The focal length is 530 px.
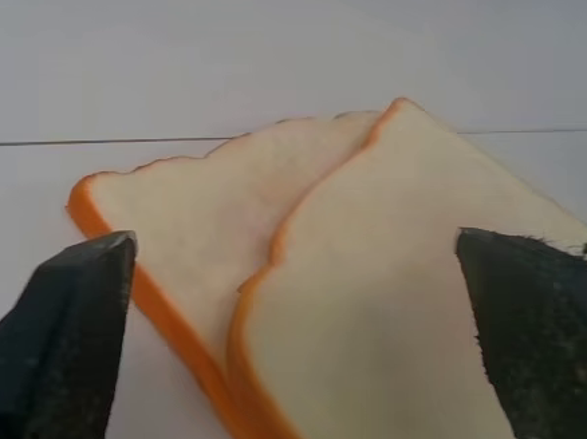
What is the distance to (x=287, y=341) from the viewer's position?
12.1cm

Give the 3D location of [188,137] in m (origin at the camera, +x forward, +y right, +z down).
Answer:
(0.179, -0.036, -0.028)

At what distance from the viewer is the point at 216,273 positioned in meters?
0.129

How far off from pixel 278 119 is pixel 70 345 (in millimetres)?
150

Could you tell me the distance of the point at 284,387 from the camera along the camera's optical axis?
11.3 centimetres

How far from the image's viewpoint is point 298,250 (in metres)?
0.143

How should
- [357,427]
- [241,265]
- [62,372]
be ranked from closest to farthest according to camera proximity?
1. [62,372]
2. [357,427]
3. [241,265]

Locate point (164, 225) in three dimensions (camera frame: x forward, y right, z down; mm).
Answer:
(134, -33, 2)

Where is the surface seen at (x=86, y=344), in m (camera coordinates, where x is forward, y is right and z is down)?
(0.071, -0.029, 0.017)

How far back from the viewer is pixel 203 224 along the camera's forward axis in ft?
0.454

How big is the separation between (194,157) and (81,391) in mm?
99

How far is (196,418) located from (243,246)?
4.3 cm

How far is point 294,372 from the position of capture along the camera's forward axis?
117 mm

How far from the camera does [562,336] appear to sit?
0.073 m

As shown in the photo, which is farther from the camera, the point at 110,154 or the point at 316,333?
the point at 110,154

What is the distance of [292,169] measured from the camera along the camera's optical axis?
6.56 inches

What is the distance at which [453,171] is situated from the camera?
0.195m

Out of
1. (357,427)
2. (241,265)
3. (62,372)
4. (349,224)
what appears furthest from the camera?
(349,224)

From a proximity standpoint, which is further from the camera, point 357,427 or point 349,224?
point 349,224

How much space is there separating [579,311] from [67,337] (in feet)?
0.214

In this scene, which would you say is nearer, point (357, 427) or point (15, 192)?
point (357, 427)

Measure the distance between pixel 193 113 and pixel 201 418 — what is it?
0.109 meters

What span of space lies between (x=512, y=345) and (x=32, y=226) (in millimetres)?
114
